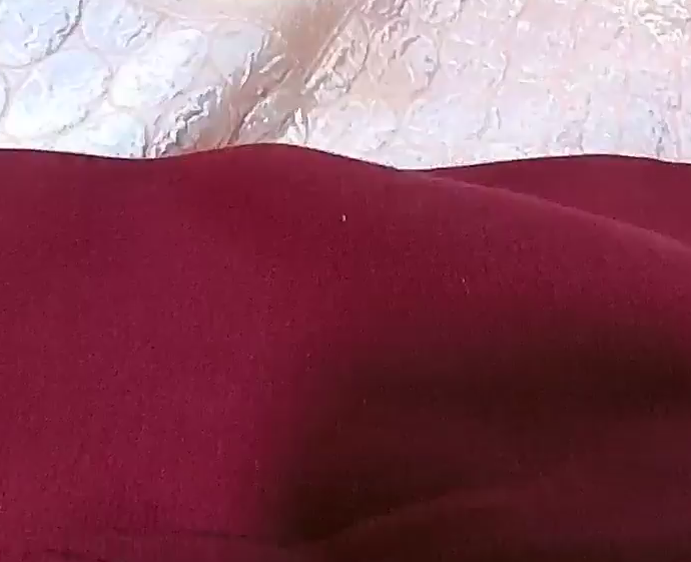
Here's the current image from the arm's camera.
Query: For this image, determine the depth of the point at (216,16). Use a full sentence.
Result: In this image, the depth of the point at (216,16) is roughly 20.2cm.
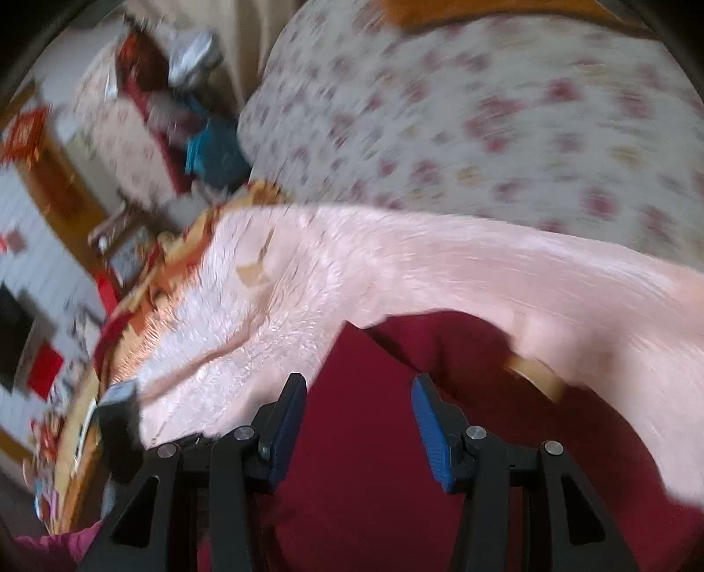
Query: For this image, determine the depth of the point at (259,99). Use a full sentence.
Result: In this image, the depth of the point at (259,99) is roughly 47.3cm.
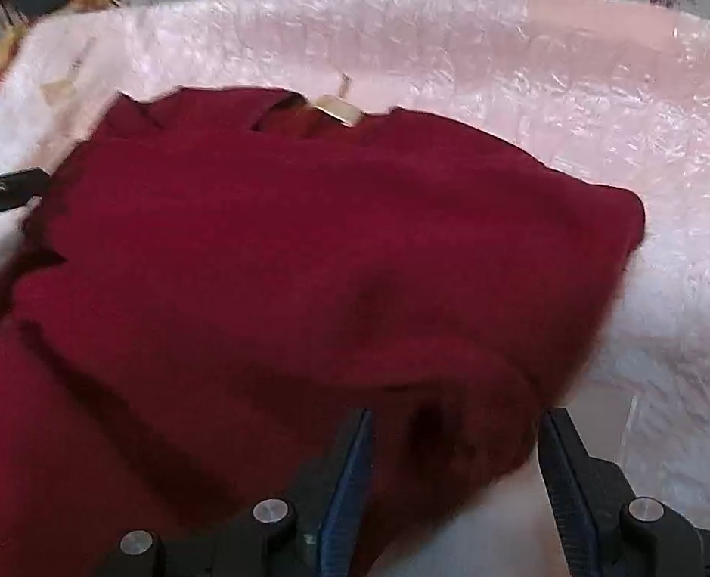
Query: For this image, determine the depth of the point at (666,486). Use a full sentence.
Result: In this image, the depth of the point at (666,486) is roughly 12.3cm.
